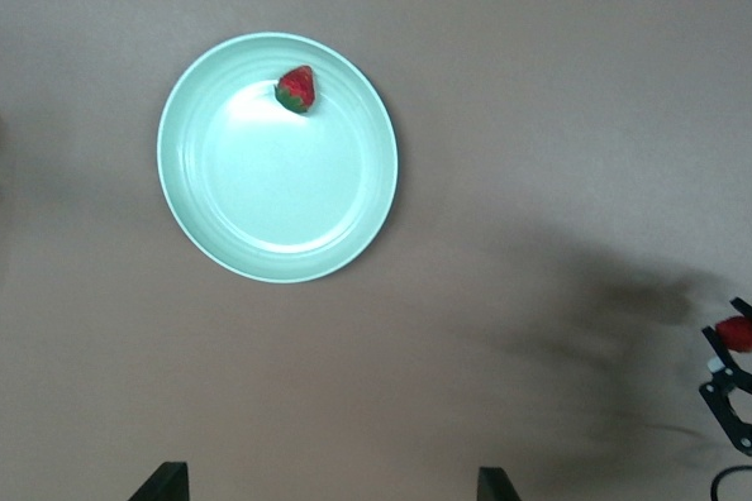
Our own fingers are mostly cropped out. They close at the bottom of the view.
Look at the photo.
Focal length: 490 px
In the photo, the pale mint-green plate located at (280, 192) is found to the left of the gripper.
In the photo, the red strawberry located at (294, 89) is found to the left of the gripper.
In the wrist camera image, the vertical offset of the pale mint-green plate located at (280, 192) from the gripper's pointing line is 0.140m up.
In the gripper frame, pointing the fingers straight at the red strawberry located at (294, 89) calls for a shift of 0.045m left and 0.213m up.
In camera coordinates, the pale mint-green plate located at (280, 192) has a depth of 0.430m.
